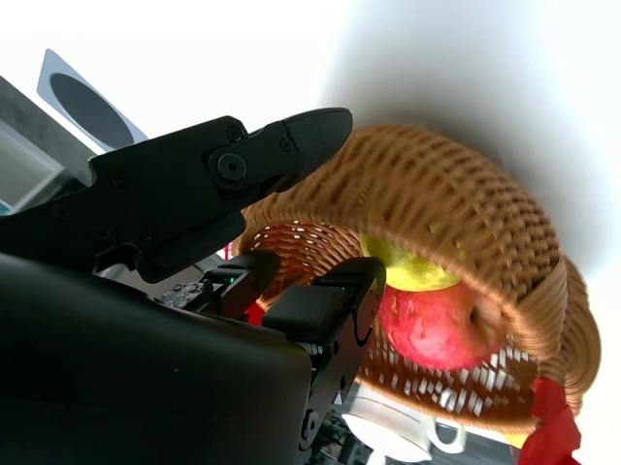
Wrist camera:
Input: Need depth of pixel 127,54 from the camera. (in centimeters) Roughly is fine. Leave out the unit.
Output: 28
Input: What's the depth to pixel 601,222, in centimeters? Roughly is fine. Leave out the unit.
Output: 22
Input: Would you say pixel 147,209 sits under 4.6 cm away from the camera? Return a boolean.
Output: false
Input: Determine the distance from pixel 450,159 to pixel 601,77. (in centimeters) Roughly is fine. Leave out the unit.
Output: 7
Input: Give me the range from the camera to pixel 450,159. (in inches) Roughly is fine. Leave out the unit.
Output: 6
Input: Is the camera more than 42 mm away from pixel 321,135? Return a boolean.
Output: true
